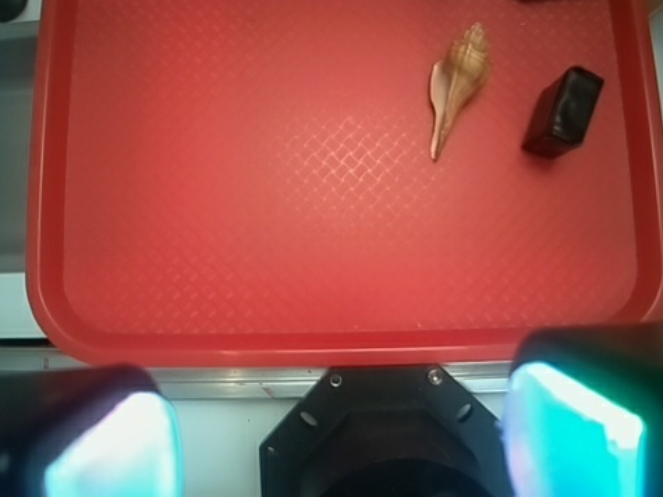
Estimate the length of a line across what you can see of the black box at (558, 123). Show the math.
Actual size ~ 5.7 cm
Edges: (546, 158), (580, 66)
Apparent size = sqrt((580 - 546)**2 + (158 - 66)**2) = 98 px
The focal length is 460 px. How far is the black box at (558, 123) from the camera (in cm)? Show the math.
Distance = focal length * actual size / apparent size = 460 * 5.7 / 98 = 26.8 cm
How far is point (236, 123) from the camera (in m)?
0.297
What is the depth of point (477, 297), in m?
0.289
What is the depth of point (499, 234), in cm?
29.4
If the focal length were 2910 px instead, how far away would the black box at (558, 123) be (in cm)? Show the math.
Distance = focal length * actual size / apparent size = 2910 * 5.7 / 98 = 169.3 cm
